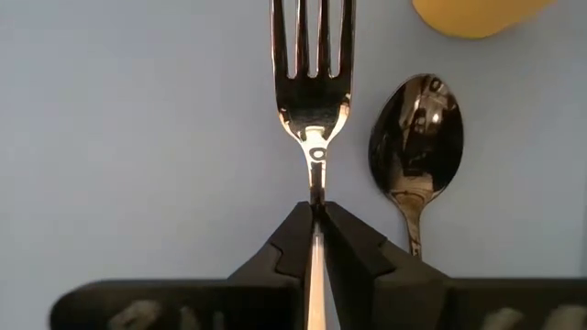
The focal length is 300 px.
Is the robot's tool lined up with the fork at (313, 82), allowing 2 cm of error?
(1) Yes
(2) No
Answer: (2)
